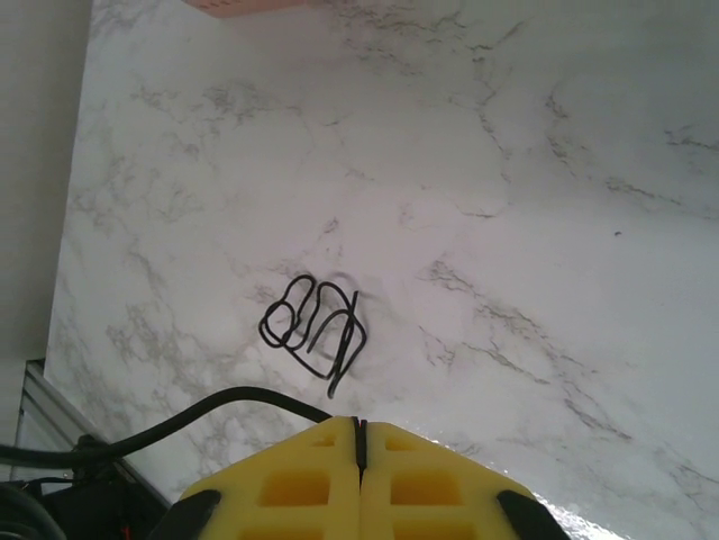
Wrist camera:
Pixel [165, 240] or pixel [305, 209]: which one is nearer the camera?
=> pixel [305, 209]
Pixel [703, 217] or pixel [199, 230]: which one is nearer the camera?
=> pixel [703, 217]
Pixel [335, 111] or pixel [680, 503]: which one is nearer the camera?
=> pixel [680, 503]
